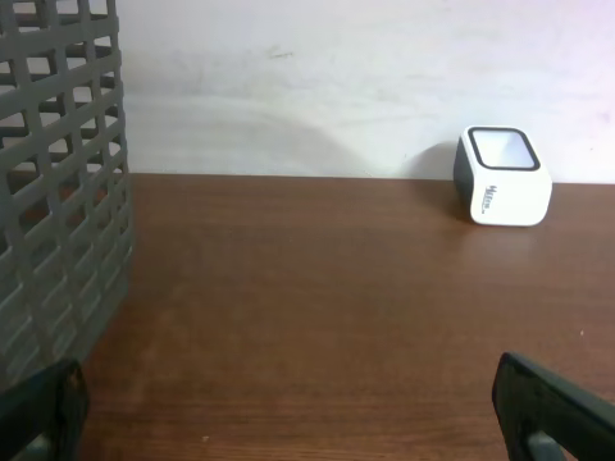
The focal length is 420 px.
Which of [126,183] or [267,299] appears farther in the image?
[267,299]

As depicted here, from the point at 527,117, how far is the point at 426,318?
385 mm

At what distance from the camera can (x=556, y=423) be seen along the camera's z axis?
2.94 inches

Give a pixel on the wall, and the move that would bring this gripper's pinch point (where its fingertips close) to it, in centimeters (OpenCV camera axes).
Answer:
[393,77], offset (12.2, -24.3, 47.6)

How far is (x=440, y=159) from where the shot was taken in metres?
0.627

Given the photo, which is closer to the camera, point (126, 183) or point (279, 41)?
point (126, 183)

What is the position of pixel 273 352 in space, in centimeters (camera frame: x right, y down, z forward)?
(-2.7, 9.8, 33.1)

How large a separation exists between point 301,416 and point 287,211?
0.296 m

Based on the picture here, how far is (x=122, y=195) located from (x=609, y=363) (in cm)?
40.9

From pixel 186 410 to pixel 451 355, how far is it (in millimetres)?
206

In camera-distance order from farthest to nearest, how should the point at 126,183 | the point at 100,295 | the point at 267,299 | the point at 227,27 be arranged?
the point at 227,27, the point at 267,299, the point at 126,183, the point at 100,295

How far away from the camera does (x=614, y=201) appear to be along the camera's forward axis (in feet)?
1.909

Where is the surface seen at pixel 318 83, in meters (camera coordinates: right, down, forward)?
(0.014, -0.203, 0.577)

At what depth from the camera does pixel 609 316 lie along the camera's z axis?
37.9 cm

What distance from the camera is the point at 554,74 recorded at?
56.5cm

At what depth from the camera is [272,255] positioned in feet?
1.478

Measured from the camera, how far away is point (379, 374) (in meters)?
0.315

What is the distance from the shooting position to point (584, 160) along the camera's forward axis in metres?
0.622
